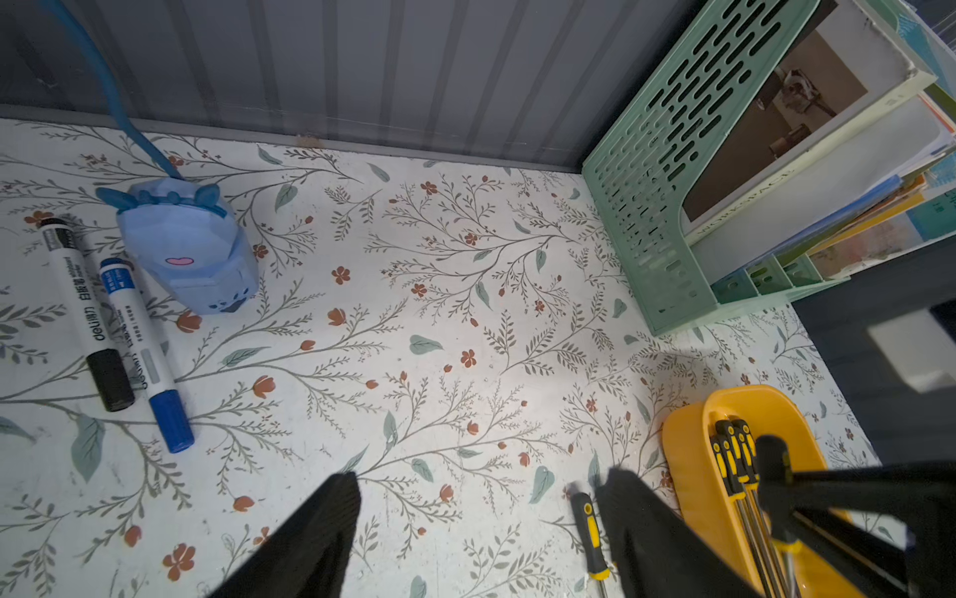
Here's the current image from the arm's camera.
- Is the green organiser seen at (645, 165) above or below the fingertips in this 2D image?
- The green organiser seen at (645, 165) appears above the fingertips in the 2D image.
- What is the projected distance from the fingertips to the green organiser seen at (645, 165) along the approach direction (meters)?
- Still 0.362 meters.
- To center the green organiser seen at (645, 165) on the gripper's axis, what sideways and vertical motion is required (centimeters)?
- Aligning the claw with the green organiser seen at (645, 165) in gripper coordinates takes 20.2 centimeters to the right and 4.1 centimeters up.
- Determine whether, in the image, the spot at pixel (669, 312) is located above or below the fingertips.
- In the image, the spot at pixel (669, 312) is above the fingertips.
